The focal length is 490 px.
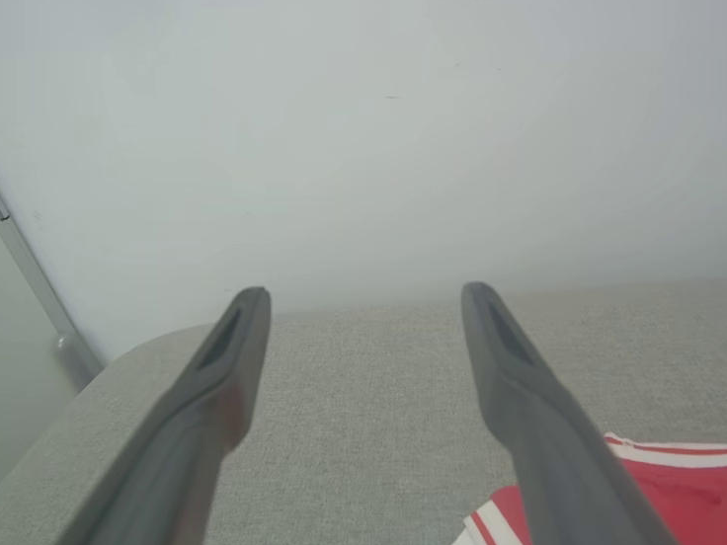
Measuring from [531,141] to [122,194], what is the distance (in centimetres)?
51.1

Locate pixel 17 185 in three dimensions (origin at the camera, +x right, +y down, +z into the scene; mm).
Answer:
(-459, -116, 651)

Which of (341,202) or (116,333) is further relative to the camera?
(116,333)

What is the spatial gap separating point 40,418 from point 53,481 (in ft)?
1.384

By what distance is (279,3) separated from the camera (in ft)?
1.630

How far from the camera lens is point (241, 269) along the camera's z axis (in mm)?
666

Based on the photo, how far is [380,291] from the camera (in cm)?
64.8

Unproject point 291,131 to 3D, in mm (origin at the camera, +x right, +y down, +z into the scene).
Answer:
(-82, -164, 562)

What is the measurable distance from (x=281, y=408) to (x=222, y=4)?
0.420m

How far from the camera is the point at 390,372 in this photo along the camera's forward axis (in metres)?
0.362

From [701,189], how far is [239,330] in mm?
597

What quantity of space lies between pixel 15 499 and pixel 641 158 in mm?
642

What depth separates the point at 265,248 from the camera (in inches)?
25.36

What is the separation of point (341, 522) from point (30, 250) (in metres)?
0.660

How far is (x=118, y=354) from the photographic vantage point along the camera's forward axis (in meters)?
0.783

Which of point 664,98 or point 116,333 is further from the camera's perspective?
point 116,333

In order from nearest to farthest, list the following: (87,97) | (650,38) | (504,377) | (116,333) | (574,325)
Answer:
1. (504,377)
2. (574,325)
3. (650,38)
4. (87,97)
5. (116,333)

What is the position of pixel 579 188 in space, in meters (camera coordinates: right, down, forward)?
(0.248, -0.097, 0.539)

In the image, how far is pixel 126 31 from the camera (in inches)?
20.99

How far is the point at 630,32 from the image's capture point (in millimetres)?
457

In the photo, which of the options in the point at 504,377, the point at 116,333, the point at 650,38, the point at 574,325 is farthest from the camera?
the point at 116,333

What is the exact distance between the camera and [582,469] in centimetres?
6.3

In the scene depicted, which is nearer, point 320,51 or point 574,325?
point 574,325
